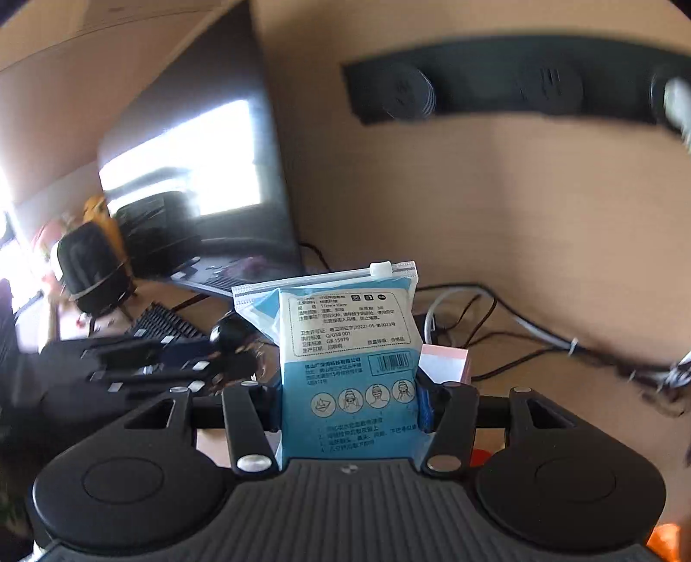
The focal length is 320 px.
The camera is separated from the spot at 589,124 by 20.3 cm.
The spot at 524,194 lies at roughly 28.7 cm from the camera.
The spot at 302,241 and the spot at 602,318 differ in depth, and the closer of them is the spot at 602,318.
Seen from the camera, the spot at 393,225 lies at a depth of 41.5 cm.
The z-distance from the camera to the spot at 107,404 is 10.6 cm.
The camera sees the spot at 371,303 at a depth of 11.8 cm.
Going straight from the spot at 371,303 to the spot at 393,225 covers 31.4 cm.
